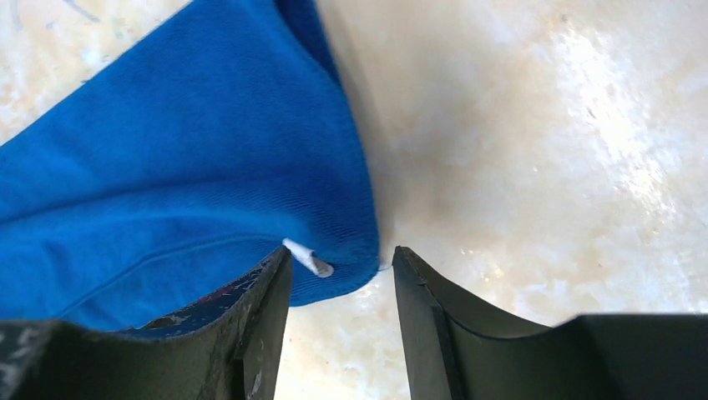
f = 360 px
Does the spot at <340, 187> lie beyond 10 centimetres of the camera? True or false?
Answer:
true
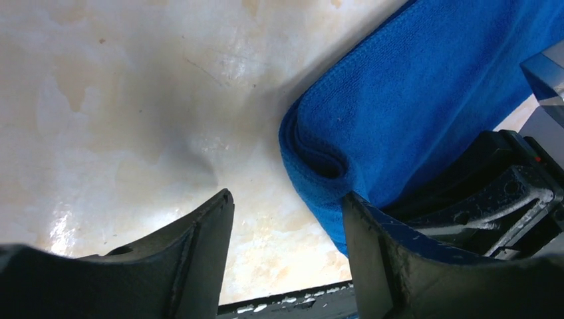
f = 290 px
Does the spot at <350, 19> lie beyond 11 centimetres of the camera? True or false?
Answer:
true
